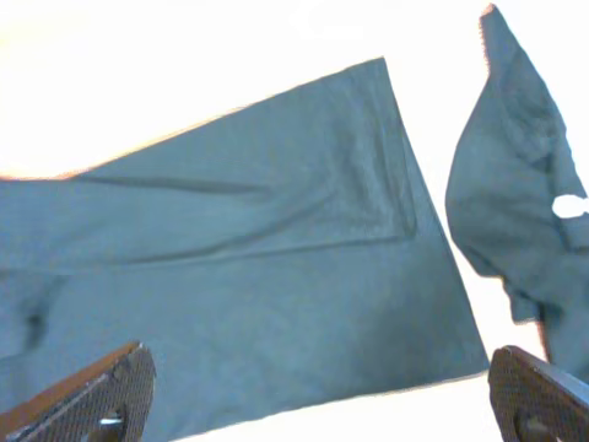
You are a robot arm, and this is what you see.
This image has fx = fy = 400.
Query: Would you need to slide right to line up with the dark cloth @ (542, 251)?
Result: yes
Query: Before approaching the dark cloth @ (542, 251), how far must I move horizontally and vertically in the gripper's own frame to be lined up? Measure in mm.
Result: right: 186 mm, then down: 91 mm
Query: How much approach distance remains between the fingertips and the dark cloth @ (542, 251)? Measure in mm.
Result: approximately 221 mm
